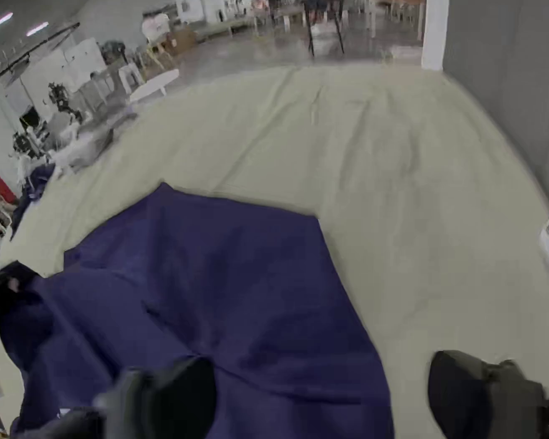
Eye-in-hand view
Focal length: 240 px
Tell me the distance from the camera to the spot at column 207, row 244.
1. 37.0 cm
2. 24.1 cm
2
From this vantage point, how far off is the spot at column 307, row 293?
1. 10.4 cm
2. 18.6 cm
2
Depth reading at the spot at column 363, row 258?
1. 13.4 cm
2. 20.2 cm
2
From the camera's viewpoint, is the spot at column 229, row 208 closer in than the spot at column 466, row 100?
1. No
2. Yes
2
